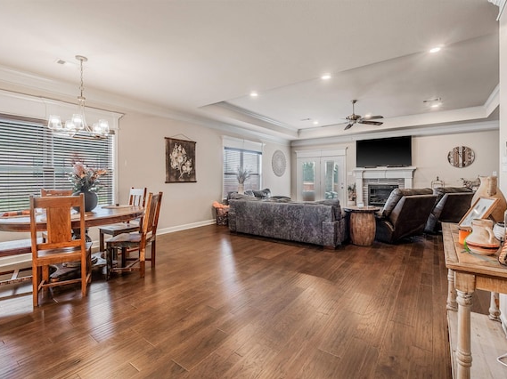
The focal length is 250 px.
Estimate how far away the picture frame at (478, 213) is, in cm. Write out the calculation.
Endpoints: (459, 227), (497, 199)
Physical size: about 30.2 cm
Size in the image = sqrt((497 - 459)^2 + (227 - 199)^2) = 47 px
Depth = focal length * physical size / size in the image = 250 * 30.2 / 47 = 160.6 cm
